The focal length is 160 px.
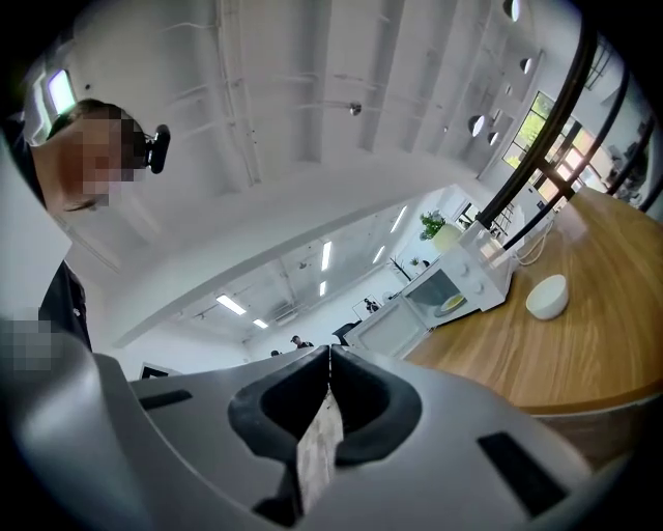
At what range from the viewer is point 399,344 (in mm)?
661

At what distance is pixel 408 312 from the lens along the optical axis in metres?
0.725

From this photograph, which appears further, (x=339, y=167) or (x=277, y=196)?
(x=339, y=167)

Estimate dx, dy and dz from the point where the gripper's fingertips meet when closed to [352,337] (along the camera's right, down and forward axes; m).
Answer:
(0.107, 0.258, 0.570)

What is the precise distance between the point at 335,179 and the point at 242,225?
5.195ft

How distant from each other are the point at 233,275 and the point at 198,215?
117.2 centimetres

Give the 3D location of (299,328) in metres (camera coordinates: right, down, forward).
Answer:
(-1.114, 2.118, 5.372)

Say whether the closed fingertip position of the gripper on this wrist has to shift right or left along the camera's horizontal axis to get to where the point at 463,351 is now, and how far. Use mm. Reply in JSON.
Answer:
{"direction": "right", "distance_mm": 384}

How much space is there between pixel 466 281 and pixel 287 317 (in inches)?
226.63

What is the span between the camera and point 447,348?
0.420m

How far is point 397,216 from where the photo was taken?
4593 millimetres

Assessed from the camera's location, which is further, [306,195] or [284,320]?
[284,320]

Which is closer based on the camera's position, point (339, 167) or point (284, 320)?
point (339, 167)

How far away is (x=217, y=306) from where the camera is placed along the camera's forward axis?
10.340ft

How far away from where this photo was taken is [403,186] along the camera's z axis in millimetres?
2552

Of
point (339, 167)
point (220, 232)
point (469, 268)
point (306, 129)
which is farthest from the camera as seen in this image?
point (339, 167)

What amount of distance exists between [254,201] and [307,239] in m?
0.954

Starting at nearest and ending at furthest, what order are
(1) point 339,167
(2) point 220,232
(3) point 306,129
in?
1. (2) point 220,232
2. (3) point 306,129
3. (1) point 339,167

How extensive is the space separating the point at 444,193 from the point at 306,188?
4.532 meters

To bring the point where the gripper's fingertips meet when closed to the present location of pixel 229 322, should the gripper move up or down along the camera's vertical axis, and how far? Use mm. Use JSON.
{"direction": "down", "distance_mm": 1456}

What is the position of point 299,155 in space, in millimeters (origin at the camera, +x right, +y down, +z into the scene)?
(-535, -1973, 2321)

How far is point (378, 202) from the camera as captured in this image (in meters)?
2.181

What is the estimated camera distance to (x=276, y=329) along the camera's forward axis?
5343mm

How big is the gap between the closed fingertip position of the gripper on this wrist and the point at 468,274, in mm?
532

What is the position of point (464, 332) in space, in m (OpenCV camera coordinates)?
(0.457, 0.215, 0.417)

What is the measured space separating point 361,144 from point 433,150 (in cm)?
259.8

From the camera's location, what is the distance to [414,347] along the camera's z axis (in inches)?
25.53
